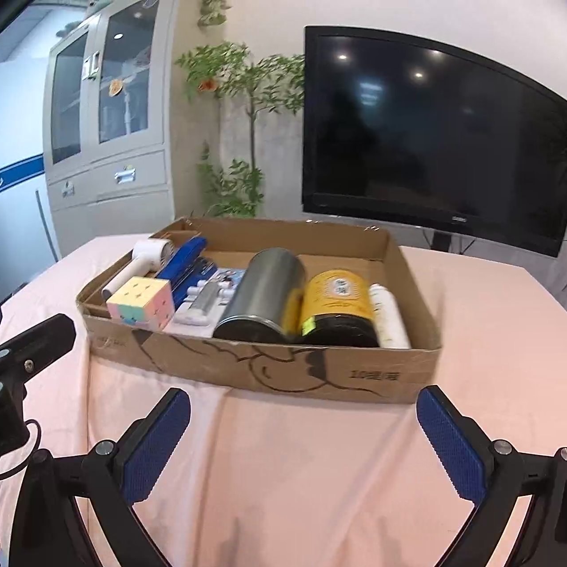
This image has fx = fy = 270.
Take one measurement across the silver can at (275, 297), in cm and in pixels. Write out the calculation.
Real span: about 8.2 cm
Edge pixels: (236, 291), (300, 301)
Apparent span = sqrt((300 - 236)^2 + (301 - 291)^2) = 65 px
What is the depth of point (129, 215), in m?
0.890
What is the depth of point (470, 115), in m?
0.631
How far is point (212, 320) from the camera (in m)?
0.338
